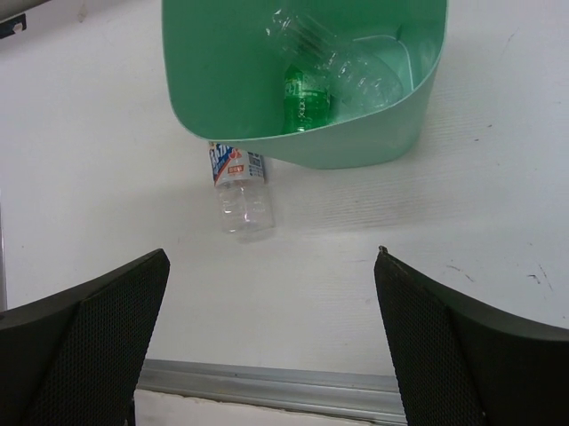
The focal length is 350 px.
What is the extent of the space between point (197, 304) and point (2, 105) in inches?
24.61

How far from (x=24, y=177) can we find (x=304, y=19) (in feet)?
2.17

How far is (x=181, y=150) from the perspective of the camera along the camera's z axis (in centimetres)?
57.8

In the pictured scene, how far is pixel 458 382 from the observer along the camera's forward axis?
0.253 feet

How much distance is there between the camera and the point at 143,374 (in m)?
0.61

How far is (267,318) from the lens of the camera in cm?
52.5

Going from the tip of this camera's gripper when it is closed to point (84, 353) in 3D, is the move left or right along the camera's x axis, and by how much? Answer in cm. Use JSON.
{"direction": "left", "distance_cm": 4.6}

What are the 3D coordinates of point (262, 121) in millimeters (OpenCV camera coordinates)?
(-26, -117, 417)

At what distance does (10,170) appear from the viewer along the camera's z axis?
2.397 feet

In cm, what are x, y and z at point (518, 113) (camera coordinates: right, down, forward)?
(27.9, -12.6, 41.0)

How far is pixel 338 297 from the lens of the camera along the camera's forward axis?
487mm

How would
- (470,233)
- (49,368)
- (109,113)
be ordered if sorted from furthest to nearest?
1. (109,113)
2. (470,233)
3. (49,368)

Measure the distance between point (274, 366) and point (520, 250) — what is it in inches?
14.42

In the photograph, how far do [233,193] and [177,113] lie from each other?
21.6cm

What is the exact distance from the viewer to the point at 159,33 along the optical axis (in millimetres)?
594

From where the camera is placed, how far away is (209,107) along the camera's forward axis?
31.0cm

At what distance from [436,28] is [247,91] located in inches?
8.00

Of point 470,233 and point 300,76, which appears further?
point 300,76

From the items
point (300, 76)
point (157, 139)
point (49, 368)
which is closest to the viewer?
point (49, 368)

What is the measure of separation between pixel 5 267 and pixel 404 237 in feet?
2.67

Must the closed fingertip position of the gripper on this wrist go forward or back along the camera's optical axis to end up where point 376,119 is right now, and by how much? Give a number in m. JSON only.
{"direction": "forward", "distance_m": 0.084}

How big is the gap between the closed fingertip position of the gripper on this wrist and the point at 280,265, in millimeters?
372

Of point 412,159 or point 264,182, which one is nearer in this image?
point 412,159

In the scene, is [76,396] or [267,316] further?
[267,316]

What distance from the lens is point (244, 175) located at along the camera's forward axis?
471mm

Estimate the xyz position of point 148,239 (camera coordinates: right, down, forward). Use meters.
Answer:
(-0.236, 0.036, 0.603)

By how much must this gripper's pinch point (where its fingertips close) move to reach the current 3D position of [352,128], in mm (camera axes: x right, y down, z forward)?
(54, -80, 95)
